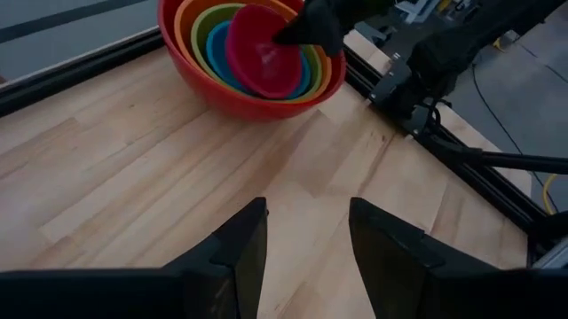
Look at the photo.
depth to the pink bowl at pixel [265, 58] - 39.8 centimeters.
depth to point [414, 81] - 52.2 centimeters.
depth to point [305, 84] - 41.6 centimeters.
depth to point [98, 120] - 36.1 centimeters.
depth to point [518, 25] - 43.6 centimeters.
